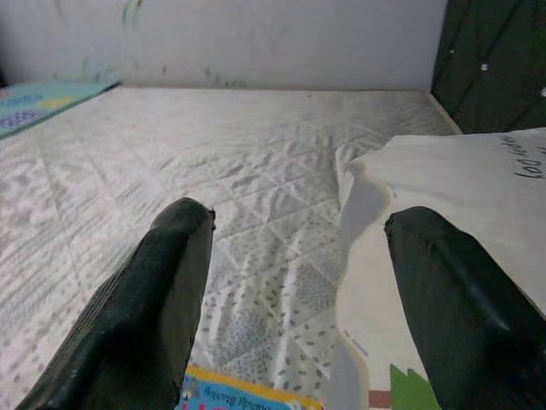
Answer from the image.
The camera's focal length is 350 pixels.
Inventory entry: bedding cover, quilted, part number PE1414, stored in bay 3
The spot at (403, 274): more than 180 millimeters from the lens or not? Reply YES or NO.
NO.

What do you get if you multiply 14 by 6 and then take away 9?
You get 75.

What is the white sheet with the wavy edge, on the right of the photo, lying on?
It is lying on a pale, patterned quilted cloth.

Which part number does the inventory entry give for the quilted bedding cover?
The part number given is PE1414.

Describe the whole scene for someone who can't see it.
Two dark gripper fingers reach over a pale quilted cloth with diamond stitching and small printed spots. Colourful printed items lie at the left and at the bottom edge, and a large white sheet with a wavy edge is on the right. Behind it all are a plain grey-white wall with some marks on it and a dark green tufted panel.

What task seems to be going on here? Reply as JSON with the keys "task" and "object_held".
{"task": "apparently moving or reaching for flat paper items or books on a quilted surface", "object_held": null}

